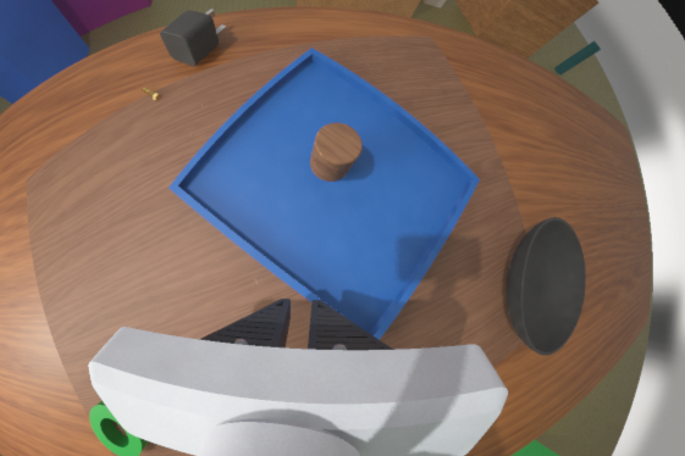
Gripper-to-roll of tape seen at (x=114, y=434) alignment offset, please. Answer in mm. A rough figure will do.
left by 182; down by 134
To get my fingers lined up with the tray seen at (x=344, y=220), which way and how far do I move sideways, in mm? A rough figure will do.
right by 27
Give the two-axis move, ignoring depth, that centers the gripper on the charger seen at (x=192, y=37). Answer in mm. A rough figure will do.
left by 96; up by 188
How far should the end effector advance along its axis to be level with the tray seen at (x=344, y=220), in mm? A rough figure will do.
69
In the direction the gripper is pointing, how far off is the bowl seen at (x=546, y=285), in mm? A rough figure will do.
75
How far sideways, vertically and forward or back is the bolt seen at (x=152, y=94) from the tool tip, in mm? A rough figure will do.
left by 141; up by 146; forward by 93
